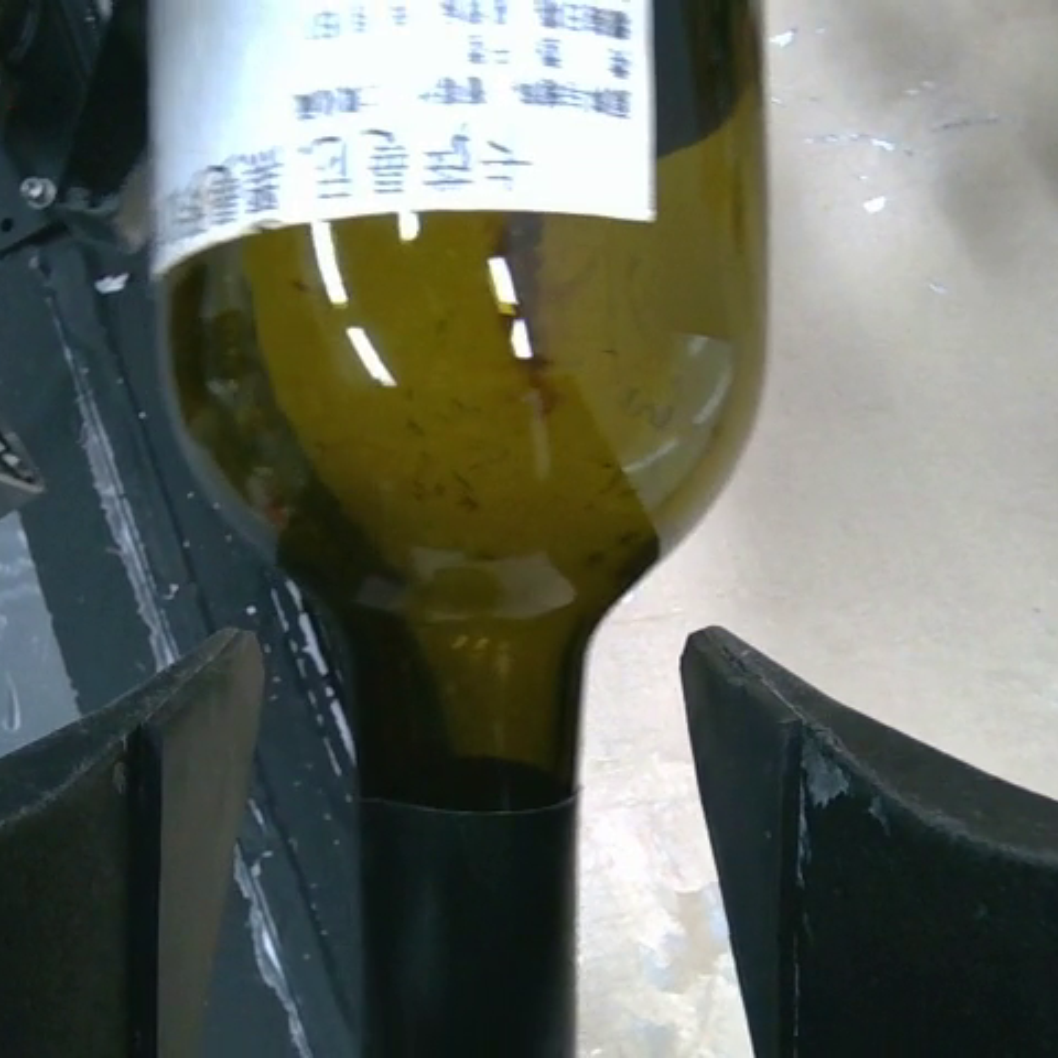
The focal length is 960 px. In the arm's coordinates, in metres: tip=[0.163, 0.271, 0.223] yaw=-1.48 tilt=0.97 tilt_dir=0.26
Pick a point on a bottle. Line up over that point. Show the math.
Bottle: pixel (459, 252)
Where the gripper would land: (470, 642)
Error right in the image ≈ 0.014 m
Error up in the image ≈ 0.042 m
Image right, in the arm's axes = (cos(yaw), sin(yaw)) = (cos(-1.48), sin(-1.48)) = (0.091, -0.996)
Image up, in the arm's axes = (-sin(yaw), cos(yaw)) = (0.996, 0.091)
Move = error right × image right + error up × image up = 0.014 × (0.091, -0.996) + 0.042 × (0.996, 0.091) = (0.043, -0.010) m
Target = tip + move = (0.163, 0.271) + (0.043, -0.010) = (0.206, 0.261) m
Length of the move = √(0.043² + (-0.010)²) = 0.044 m
Lined up to begin with (within 0.02 m)? 0.044 ≥ 0.02, so no
